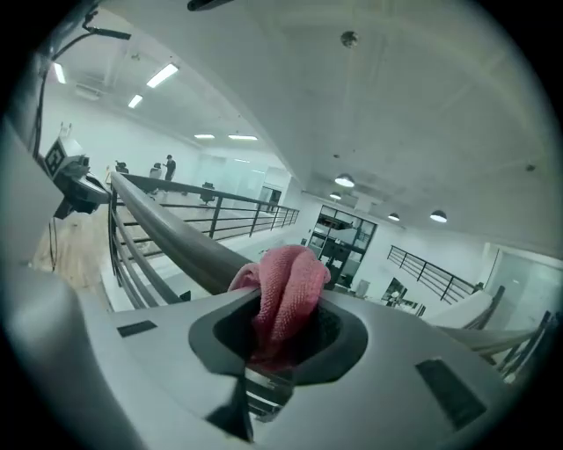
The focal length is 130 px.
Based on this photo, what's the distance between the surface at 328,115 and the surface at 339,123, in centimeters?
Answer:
The distance is about 38.8 centimeters.
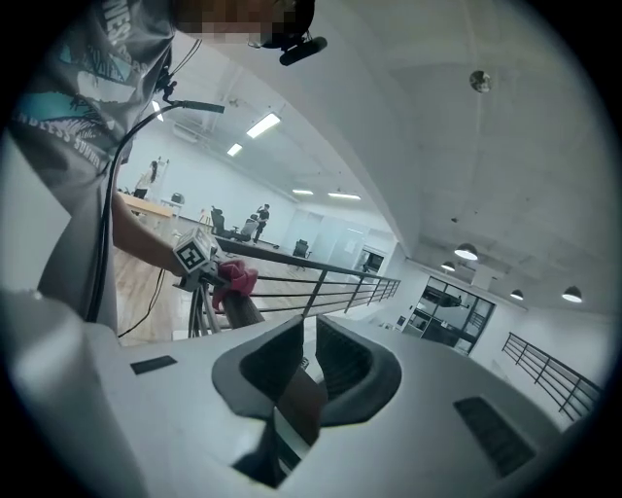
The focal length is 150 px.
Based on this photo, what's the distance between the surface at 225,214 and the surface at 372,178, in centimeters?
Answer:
The distance is about 608.9 centimeters.
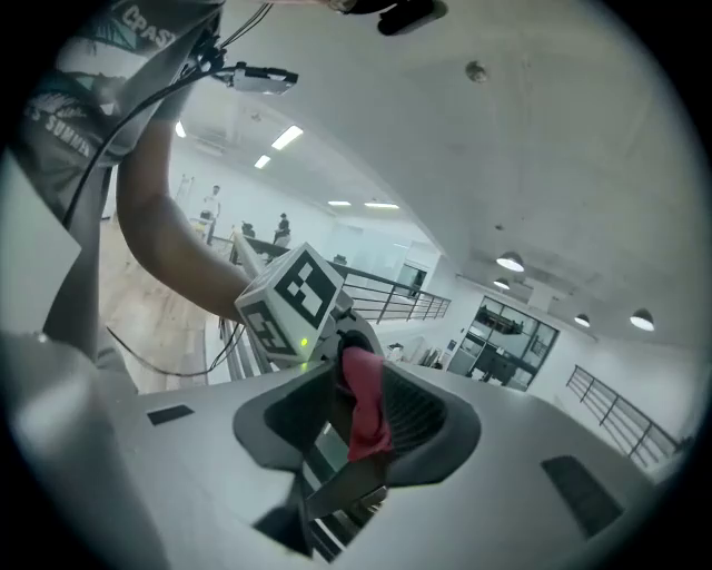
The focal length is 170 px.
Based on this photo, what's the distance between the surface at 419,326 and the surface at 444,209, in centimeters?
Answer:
The distance is about 304.7 centimeters.
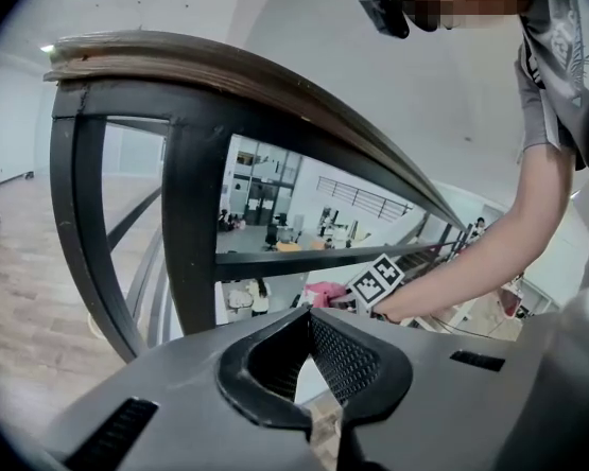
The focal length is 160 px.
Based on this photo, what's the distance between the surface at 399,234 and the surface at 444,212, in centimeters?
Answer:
The distance is about 392.2 centimeters.
